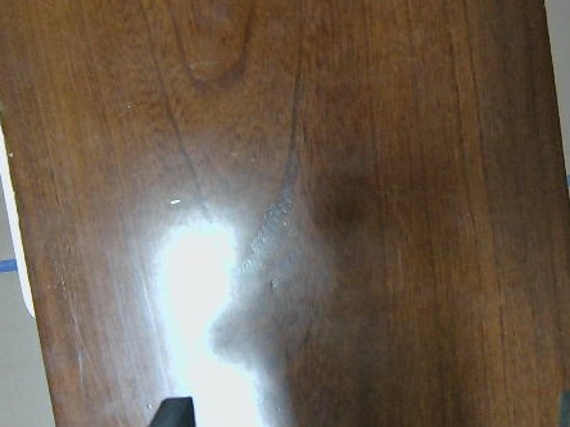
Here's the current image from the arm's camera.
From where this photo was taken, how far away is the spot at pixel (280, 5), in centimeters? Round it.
around 27 centimeters
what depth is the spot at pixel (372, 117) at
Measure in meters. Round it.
around 0.27 meters
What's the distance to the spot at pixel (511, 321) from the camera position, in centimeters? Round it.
around 28 centimeters
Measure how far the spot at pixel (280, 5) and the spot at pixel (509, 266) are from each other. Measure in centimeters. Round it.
around 16 centimeters
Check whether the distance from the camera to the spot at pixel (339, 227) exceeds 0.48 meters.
no
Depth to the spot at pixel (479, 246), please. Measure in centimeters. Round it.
around 27 centimeters
